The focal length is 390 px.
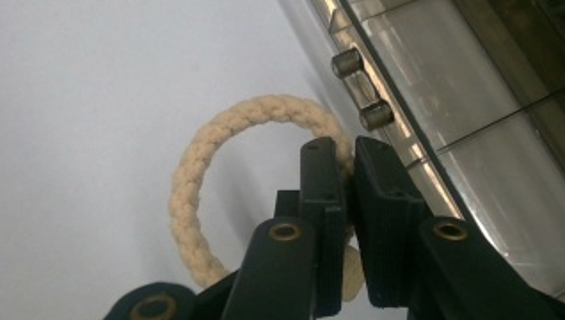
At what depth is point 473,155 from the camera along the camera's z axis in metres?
0.163

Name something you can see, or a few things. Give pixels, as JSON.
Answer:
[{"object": "cream braided rope ring", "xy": [192, 171]}]

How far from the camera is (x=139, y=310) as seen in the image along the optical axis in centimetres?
5.6

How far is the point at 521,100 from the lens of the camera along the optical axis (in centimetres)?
16.6

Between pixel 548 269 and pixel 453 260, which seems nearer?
pixel 453 260

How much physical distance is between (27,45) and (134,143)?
63mm

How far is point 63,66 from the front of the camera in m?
0.161

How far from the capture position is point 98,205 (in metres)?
0.148

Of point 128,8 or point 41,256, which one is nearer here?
point 41,256

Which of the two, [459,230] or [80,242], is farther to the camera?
[80,242]

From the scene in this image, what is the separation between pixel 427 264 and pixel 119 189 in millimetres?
122

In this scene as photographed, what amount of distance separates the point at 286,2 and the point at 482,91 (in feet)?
0.325

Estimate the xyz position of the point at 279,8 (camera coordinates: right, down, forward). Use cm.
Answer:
(-0.1, -7.1, 17.7)

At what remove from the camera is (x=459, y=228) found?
0.218 feet

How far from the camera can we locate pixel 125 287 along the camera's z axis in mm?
141

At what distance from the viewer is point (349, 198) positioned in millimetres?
90

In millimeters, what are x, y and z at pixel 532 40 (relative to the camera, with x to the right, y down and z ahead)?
(102, -49, 150)

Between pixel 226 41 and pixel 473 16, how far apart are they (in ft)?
0.377
